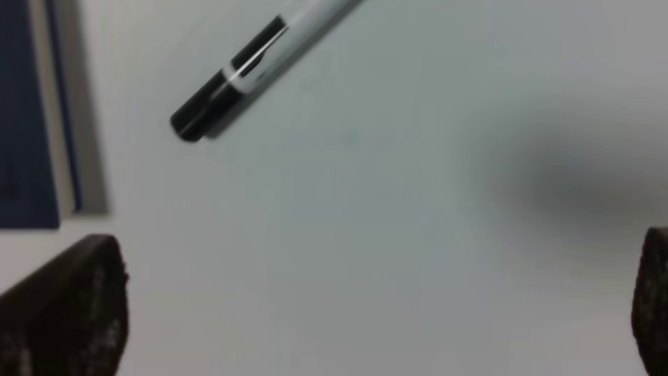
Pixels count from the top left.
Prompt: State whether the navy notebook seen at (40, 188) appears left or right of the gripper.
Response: left

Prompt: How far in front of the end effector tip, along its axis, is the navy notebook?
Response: 0.139 metres

